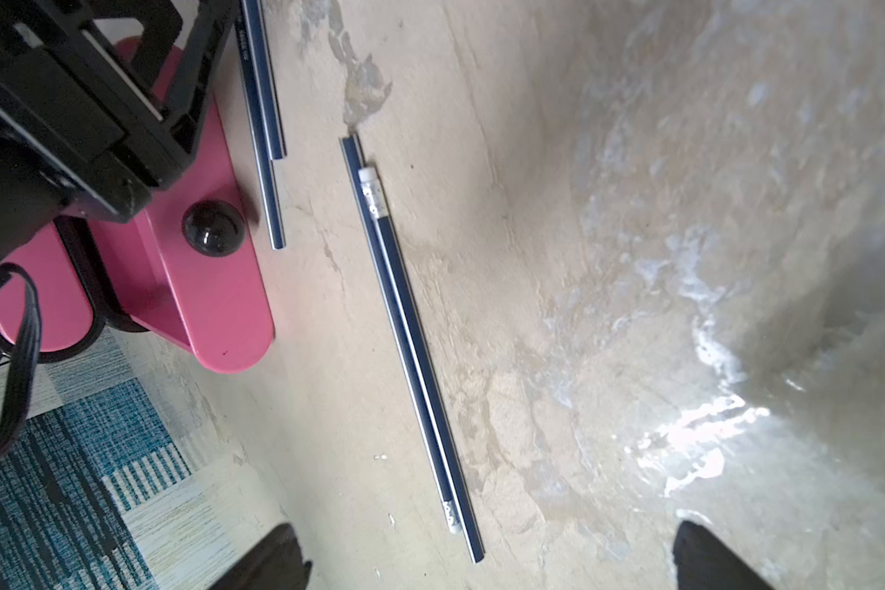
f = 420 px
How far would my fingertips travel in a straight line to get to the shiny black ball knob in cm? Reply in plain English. Around 22.8cm to the shiny black ball knob.
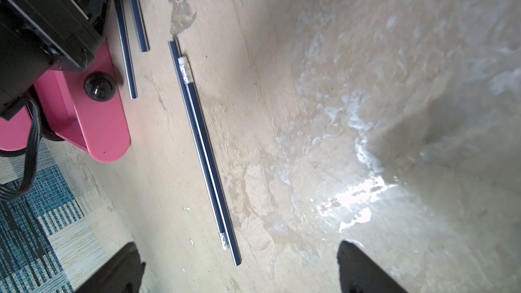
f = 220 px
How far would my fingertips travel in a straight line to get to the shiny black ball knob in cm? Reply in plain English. Around 22.6cm to the shiny black ball knob.
